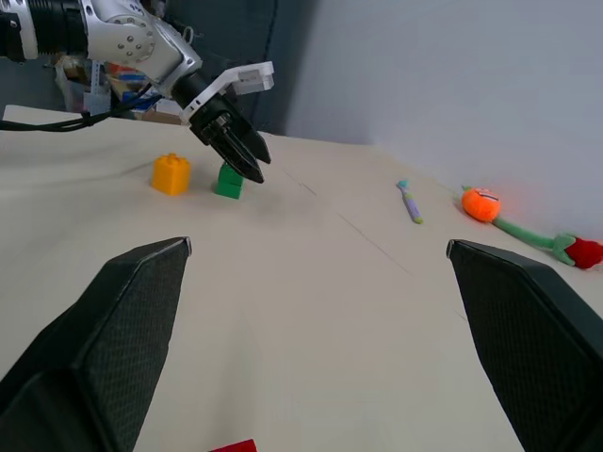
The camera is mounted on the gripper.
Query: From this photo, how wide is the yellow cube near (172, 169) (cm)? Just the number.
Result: 4.0
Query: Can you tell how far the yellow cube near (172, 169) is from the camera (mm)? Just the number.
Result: 417
